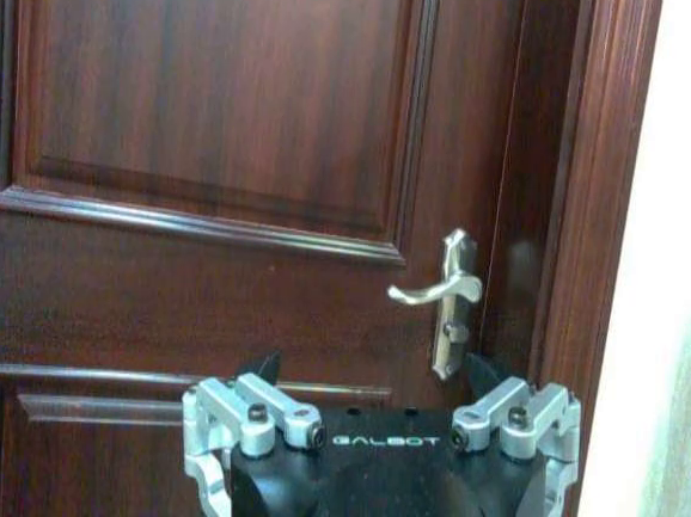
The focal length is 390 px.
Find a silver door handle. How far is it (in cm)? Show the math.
Pixel: (464, 284)
Edge pixels: (387, 290), (481, 287)
Size in pixels = sqrt((481 - 387)^2 + (290 - 287)^2) = 94 px
Actual size ≈ 11.2 cm
Distance from the camera = focal length * actual size / size in pixels = 390 * 11.2 / 94 = 46.5 cm
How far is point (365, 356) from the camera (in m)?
0.480
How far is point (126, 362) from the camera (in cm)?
42.2
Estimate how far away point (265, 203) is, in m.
0.437
